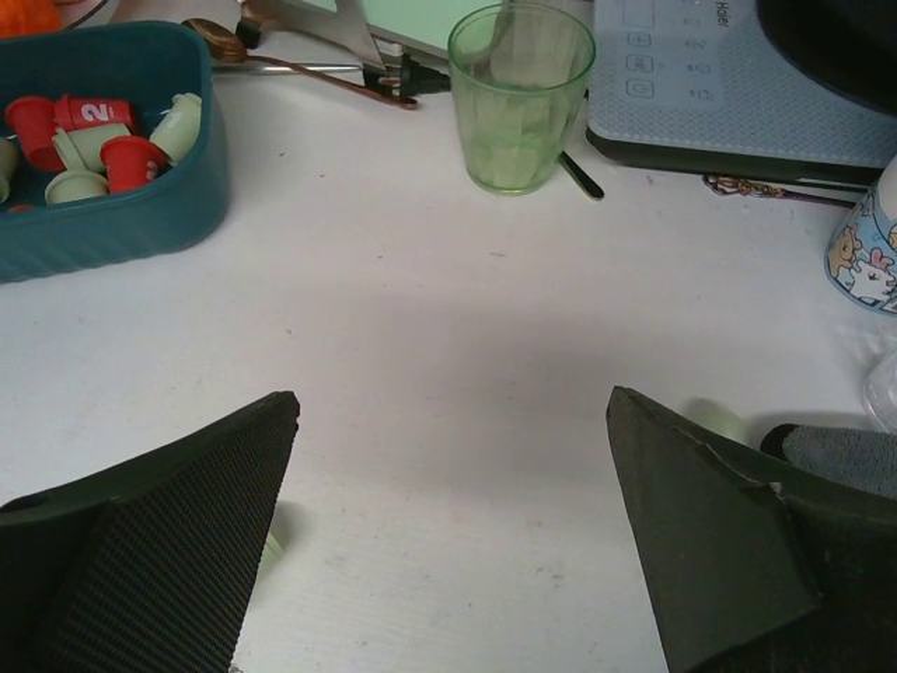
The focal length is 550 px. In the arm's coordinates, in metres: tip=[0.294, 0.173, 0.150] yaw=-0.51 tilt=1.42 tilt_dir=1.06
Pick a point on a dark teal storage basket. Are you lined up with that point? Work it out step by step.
Dark teal storage basket: pixel (145, 62)
Going straight down, the gripper lands at: (453, 525)
Error right in the picture: about -0.210 m
Error up in the picture: about 0.300 m
Picture right, in the arm's axes = (cos(yaw), sin(yaw)) = (cos(-0.51), sin(-0.51)) = (0.873, -0.488)
Picture up, in the arm's axes = (-sin(yaw), cos(yaw)) = (0.488, 0.873)
Move = error right * picture right + error up * picture up = -0.210 * (0.873, -0.488) + 0.300 * (0.488, 0.873) = (-0.037, 0.364) m
Goal = tip + move = (0.294, 0.173) + (-0.037, 0.364) = (0.257, 0.537) m
Distance to move = sqrt((-0.037)^2 + 0.364^2) = 0.366 m
Lined up (within 0.02 m)? 0.366 >= 0.02, so no
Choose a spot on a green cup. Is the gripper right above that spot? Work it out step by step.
Green cup: pixel (522, 56)
Going straight down, the gripper lands at: (453, 525)
Error right in the picture: about 0.049 m
Error up in the picture: about 0.274 m
Picture right, in the arm's axes = (cos(yaw), sin(yaw)) = (cos(-0.51), sin(-0.51)) = (0.873, -0.488)
Picture up, in the arm's axes = (-sin(yaw), cos(yaw)) = (0.488, 0.873)
Move = error right * picture right + error up * picture up = 0.049 * (0.873, -0.488) + 0.274 * (0.488, 0.873) = (0.176, 0.215) m
Goal = tip + move = (0.294, 0.173) + (0.176, 0.215) = (0.470, 0.388) m
Distance to move = sqrt(0.176^2 + 0.215^2) = 0.278 m
Lined up (within 0.02 m)? 0.278 >= 0.02, so no
